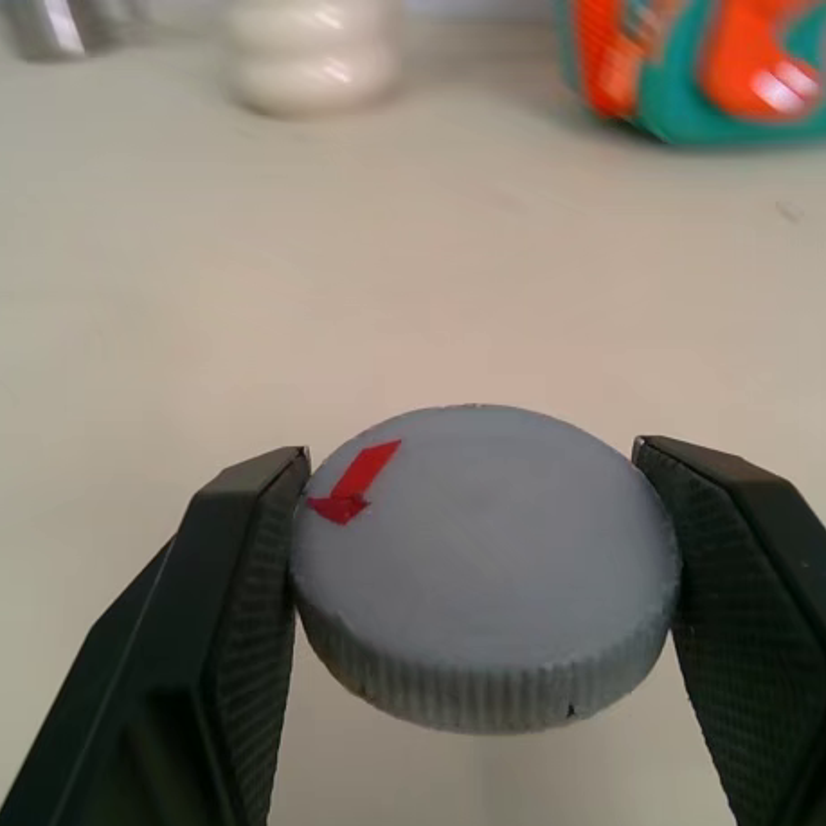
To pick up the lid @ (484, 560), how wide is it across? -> 1.7 inches
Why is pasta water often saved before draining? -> Its starch helps thicken the sauce.
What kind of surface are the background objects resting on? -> They are resting on a plain, pale beige surface.
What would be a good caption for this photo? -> A robot gripper holds a round grey cap with ridged sides above a pale surface.
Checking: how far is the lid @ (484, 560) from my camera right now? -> 3.1 inches
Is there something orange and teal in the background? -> Yes, an orange and teal object is in the background at the upper right.
